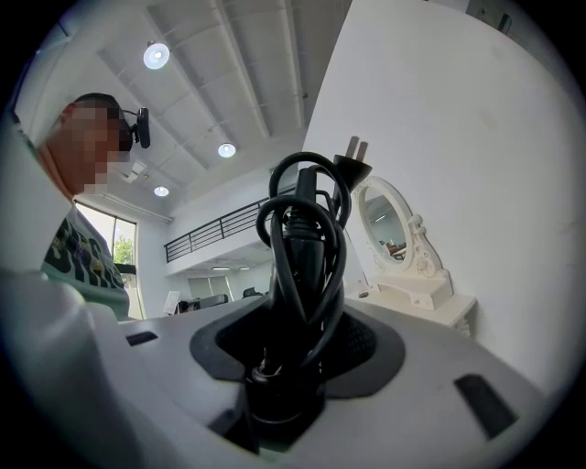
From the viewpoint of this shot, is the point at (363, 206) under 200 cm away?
Yes
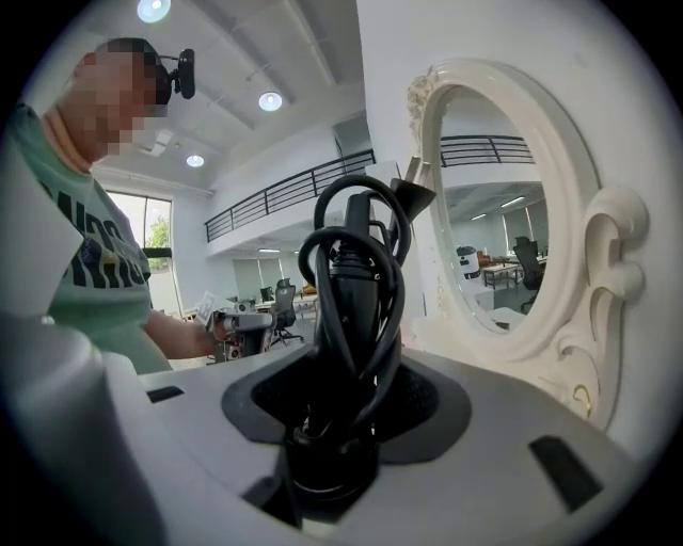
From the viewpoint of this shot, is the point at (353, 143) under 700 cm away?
Yes
